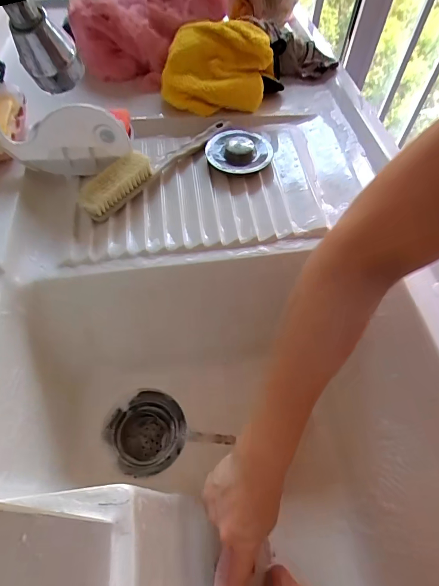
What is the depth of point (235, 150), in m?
0.43
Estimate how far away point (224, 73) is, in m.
0.44
